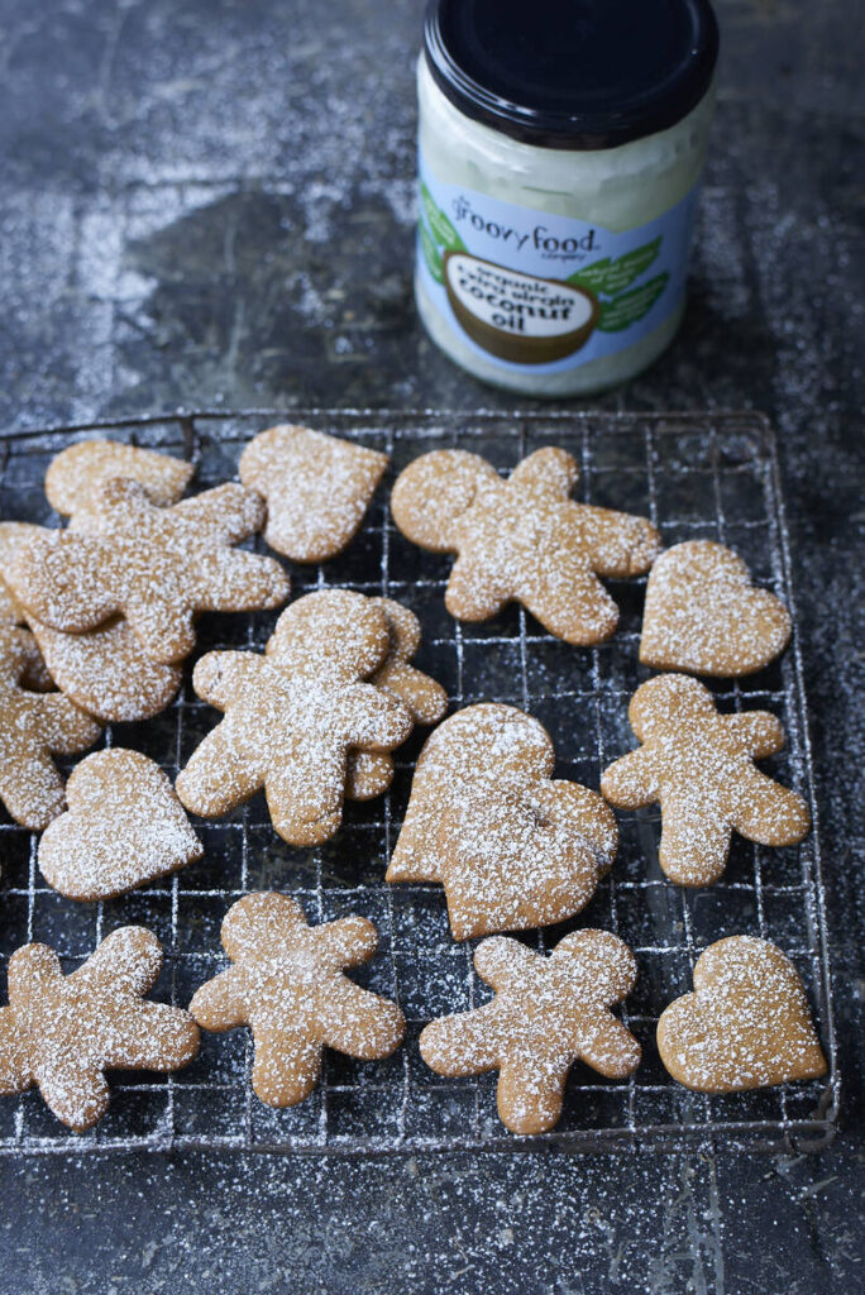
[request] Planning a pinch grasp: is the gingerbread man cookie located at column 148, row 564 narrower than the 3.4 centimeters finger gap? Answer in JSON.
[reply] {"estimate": false}
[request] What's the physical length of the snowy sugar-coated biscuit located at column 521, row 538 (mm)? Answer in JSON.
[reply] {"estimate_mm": 79}
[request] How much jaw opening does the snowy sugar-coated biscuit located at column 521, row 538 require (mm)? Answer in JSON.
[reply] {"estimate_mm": 56}
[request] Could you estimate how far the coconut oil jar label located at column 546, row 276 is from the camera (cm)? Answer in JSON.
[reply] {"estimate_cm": 59.6}
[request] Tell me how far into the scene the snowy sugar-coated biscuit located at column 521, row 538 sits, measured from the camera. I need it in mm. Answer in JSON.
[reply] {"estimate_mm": 596}
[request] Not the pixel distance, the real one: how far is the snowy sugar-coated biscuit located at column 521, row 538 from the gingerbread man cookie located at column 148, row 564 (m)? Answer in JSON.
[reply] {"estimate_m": 0.113}
